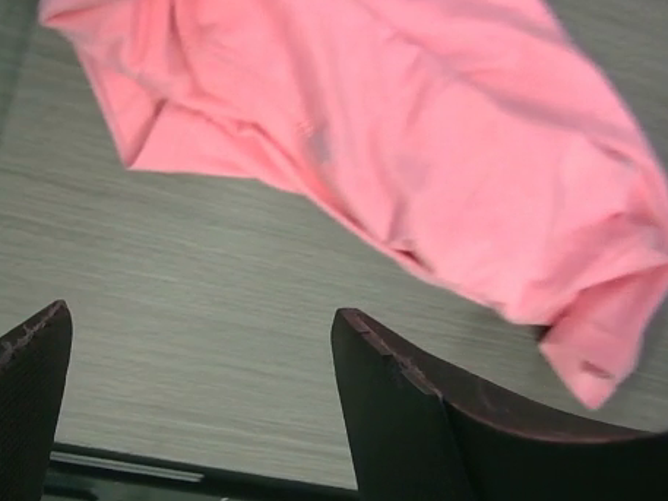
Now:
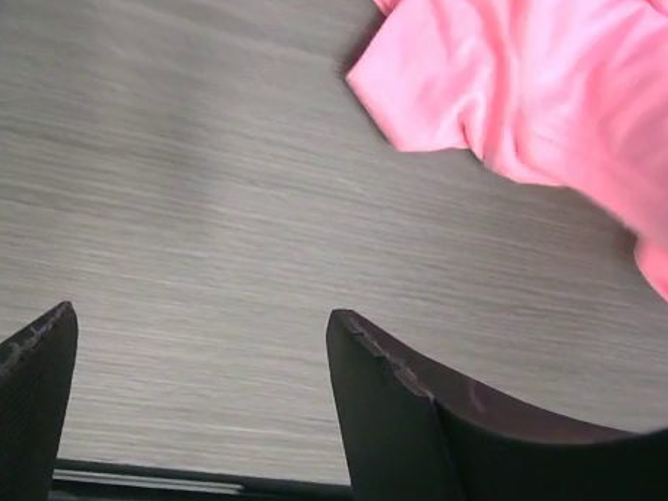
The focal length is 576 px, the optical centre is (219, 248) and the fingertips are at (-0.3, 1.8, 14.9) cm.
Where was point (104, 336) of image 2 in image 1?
[89, 342]
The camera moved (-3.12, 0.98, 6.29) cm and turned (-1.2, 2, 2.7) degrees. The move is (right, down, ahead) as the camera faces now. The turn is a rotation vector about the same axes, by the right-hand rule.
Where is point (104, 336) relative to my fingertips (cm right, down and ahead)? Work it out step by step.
Same point in image 1: (89, 342)
Lens distortion: small
With the camera's turn undone = (89, 342) rotated by (1.2, -2, -2.7) degrees = (73, 337)
Shift in x = 73 − 104 = -31 px
Pixels from centre = 73 − 219 = -146 px
Depth = (focal length × move right − pixels from centre × move ahead) ÷ shift = (576 × (-3.12) − (-146) × 6.29) ÷ (-31) = (-1797.12 − (-918.34)) ÷ (-31) = -878.78 ÷ (-31) = 28.3 cm
Right of the camera = (x − centre x) × depth ÷ focal length = (104 − 219) × 28.3 ÷ 576 = -5.7 cm
Down from the camera = (y − centre y) × depth ÷ focal length = (336 − 248) × 28.3 ÷ 576 = 4.3 cm
Offset = (right, down, depth) − fingertips = (-5.7, 4.3, 28.3) − (-0.3, 1.8, 14.9) = (-5.4, 2.5, 13.4) cm
Between the fingers? no
